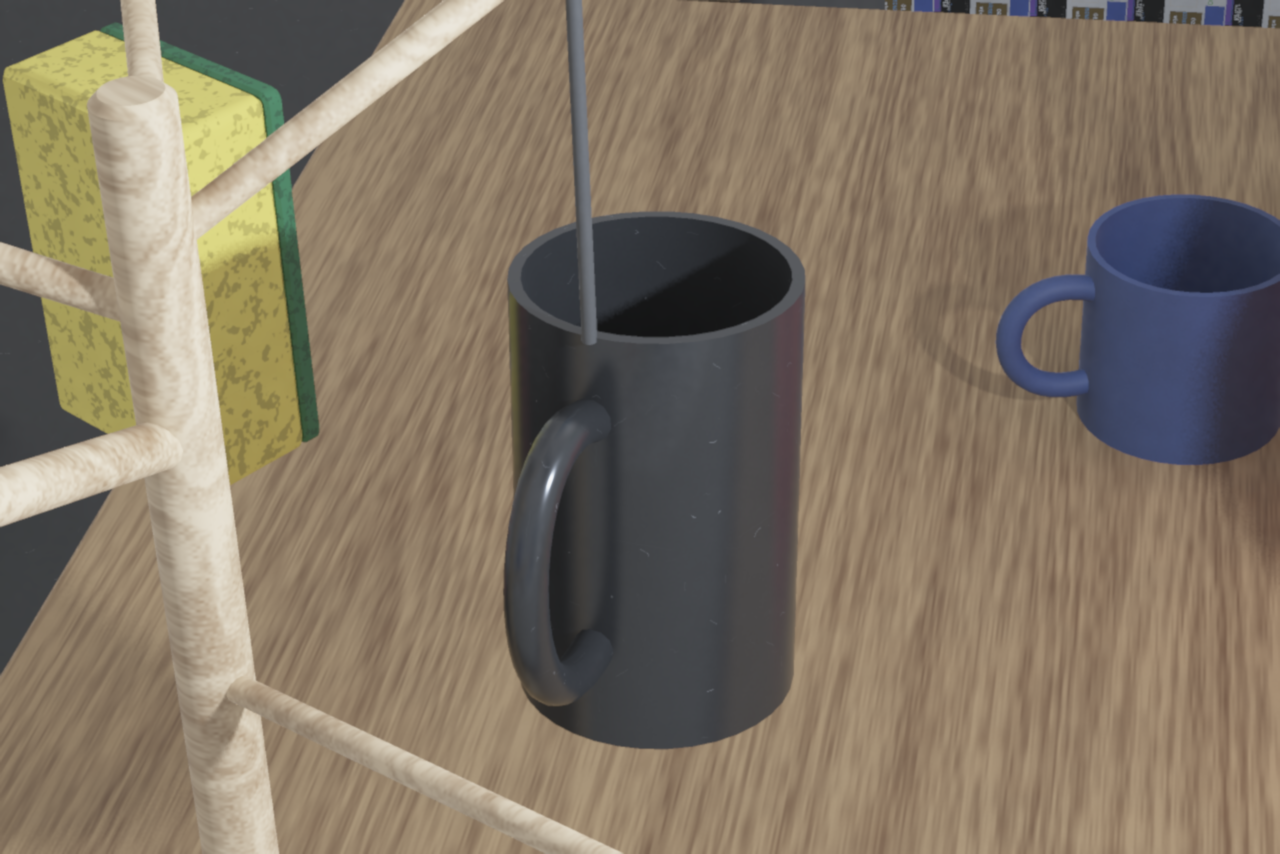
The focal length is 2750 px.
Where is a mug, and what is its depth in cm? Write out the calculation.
Location: (655, 478)
Edges: (650, 748), (657, 211)
Size in pixels = sqrt((657 - 650)^2 + (748 - 211)^2) = 537 px
Real size: about 12.7 cm
Distance from the camera = focal length * real size / size in pixels = 2750 * 12.7 / 537 = 65.0 cm
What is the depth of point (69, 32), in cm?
369.2
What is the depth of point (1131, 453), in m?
1.074
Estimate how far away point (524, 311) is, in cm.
61.0
